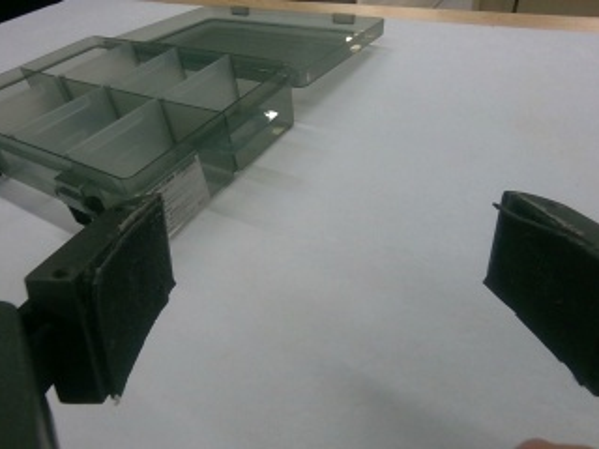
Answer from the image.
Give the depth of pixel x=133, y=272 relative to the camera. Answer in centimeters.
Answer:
8.1 cm
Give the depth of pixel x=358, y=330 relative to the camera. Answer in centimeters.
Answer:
15.6 cm
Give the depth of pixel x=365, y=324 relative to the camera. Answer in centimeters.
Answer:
15.8 cm
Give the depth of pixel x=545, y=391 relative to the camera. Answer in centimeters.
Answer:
13.2 cm
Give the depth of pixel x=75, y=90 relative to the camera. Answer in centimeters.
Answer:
26.7 cm
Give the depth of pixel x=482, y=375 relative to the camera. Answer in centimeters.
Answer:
13.8 cm
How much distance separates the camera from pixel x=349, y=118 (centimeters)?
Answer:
27.2 cm
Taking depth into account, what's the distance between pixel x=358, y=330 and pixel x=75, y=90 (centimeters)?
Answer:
24.1 cm
